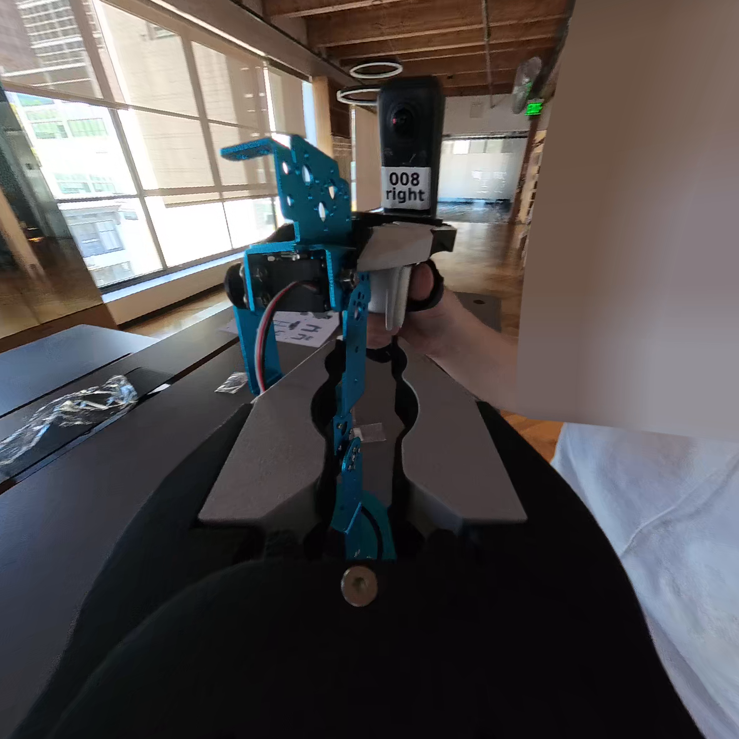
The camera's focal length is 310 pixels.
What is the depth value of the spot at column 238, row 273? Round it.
5 inches

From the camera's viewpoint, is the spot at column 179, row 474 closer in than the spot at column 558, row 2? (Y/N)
Y

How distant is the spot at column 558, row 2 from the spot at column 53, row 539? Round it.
267 inches

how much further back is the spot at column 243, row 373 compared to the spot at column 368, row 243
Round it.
19 inches

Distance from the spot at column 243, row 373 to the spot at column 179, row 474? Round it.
23 inches

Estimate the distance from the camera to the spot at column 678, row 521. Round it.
9 inches

